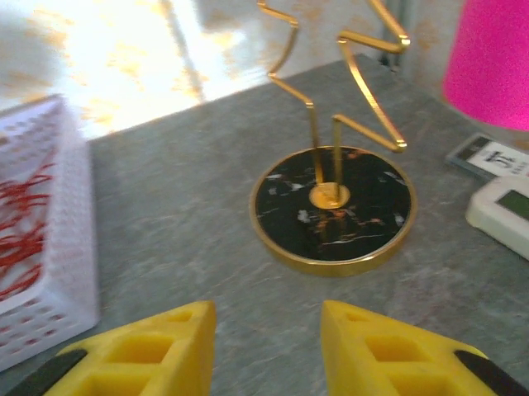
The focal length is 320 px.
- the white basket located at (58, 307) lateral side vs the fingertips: left
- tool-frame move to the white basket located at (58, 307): 15.8 cm left, 10.9 cm down, 11.1 cm forward
